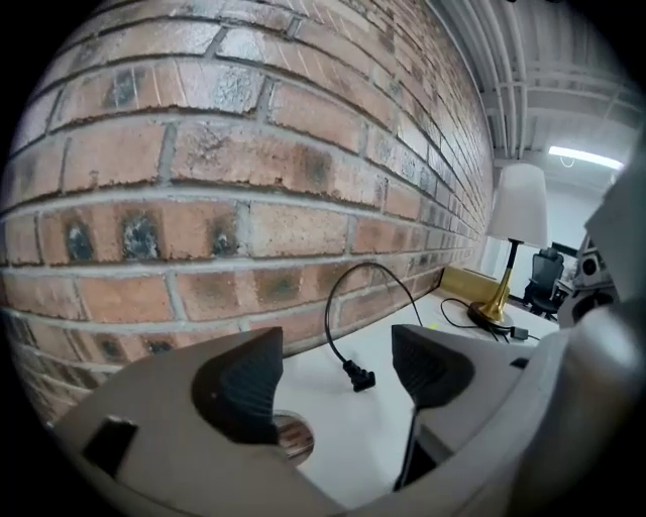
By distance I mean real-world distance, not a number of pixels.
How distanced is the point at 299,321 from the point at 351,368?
0.082 m

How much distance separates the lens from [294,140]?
11.9 centimetres

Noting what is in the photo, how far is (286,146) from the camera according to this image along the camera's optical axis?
117 millimetres

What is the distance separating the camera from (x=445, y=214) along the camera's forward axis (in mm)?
377

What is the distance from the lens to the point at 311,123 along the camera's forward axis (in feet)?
0.400

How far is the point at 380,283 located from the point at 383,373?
0.141 meters

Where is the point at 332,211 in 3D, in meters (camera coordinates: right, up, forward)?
(-0.001, 0.046, 0.164)

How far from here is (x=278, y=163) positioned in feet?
0.389

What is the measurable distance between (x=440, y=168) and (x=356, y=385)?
1.495 feet

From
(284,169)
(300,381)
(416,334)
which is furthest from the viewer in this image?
(300,381)

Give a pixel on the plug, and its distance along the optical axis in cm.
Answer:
(359,376), 13.6 cm

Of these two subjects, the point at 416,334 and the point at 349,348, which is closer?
the point at 416,334

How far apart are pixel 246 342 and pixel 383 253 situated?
0.718 ft

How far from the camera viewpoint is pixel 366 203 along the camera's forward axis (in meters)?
0.190

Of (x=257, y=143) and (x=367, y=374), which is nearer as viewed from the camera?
(x=257, y=143)

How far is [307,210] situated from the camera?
0.484ft

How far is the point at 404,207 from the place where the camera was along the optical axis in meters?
0.242

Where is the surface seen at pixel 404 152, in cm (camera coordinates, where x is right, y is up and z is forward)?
(11.5, 16.3, 20.9)
